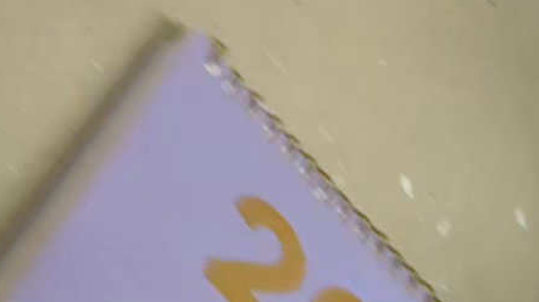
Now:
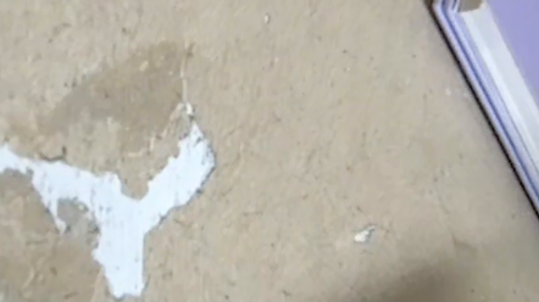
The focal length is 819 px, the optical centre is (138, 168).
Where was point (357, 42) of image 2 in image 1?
out of view
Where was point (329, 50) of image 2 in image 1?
out of view
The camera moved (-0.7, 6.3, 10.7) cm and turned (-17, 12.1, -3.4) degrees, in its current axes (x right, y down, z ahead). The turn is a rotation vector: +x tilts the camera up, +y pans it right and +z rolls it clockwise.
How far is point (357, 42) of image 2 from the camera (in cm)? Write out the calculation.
Match in image 1: out of view, so can't triangulate
Depth by eye ~ 18.5 cm
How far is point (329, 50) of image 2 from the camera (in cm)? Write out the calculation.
Match in image 1: out of view, so can't triangulate
Depth by eye ~ 17.6 cm
